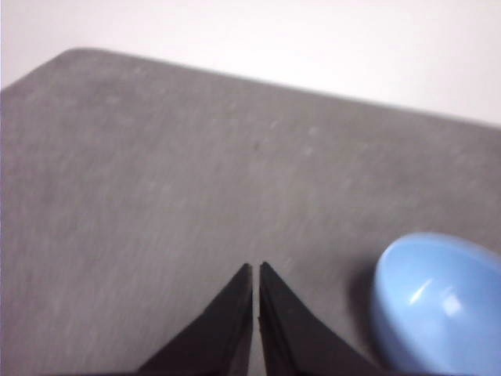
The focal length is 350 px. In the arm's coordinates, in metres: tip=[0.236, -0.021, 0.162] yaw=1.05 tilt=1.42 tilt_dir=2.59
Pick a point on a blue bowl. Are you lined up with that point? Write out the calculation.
Blue bowl: pixel (438, 305)
Spot straight below the gripper: below the image
Offset right in the image ≈ 0.176 m
Offset up in the image ≈ 0.121 m
Image right, in the arm's axes = (cos(yaw), sin(yaw)) = (cos(1.05), sin(1.05)) = (0.498, 0.867)
Image up, in the arm's axes = (-sin(yaw), cos(yaw)) = (-0.867, 0.498)
Move = offset right × image right + offset up × image up = 0.176 × (0.498, 0.867) + 0.121 × (-0.867, 0.498) = (-0.017, 0.213) m
Goal = tip + move = (0.236, -0.021) + (-0.017, 0.213) = (0.219, 0.192) m
Length of the move = √((-0.017)² + 0.213²) = 0.214 m
Lined up (within 0.02 m)? 0.214 ≥ 0.02, so no
